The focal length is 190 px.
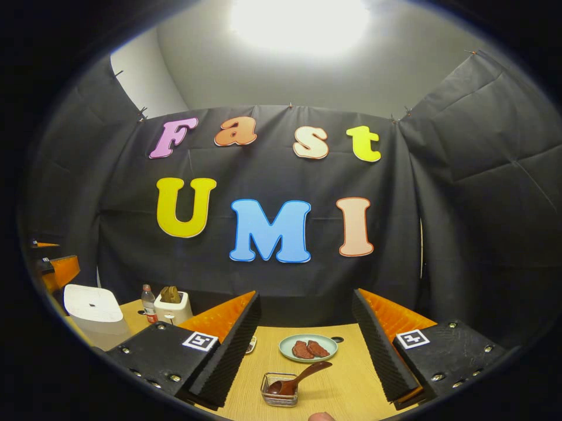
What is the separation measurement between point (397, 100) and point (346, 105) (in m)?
0.624

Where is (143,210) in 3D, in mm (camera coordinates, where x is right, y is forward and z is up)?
(-723, 788, 6)

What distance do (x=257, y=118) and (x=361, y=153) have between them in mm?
652

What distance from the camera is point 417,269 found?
668 millimetres

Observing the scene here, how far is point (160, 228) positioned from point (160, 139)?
62.4 cm

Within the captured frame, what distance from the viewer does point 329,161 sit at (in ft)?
2.955

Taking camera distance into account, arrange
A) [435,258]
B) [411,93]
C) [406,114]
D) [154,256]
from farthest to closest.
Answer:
[411,93] > [406,114] > [154,256] > [435,258]

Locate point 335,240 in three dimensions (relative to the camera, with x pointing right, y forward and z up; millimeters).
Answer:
(231, 775, -147)

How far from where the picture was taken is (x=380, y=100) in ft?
5.079

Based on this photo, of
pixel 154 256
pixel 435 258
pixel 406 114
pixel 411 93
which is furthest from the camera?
pixel 411 93

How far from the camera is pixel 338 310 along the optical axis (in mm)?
681

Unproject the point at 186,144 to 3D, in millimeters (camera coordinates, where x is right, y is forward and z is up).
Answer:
(-548, 912, 419)

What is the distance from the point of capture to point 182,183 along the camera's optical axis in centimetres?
83.3

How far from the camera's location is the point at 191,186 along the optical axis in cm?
83.3

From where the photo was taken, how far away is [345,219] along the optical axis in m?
0.799

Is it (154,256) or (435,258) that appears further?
(154,256)

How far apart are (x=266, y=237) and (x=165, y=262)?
514mm

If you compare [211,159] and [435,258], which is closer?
[435,258]

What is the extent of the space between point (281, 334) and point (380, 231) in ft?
2.207

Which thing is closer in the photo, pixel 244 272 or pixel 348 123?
pixel 244 272

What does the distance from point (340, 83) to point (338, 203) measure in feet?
5.559

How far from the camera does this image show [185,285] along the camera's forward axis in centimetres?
71.3

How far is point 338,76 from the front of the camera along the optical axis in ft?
4.680
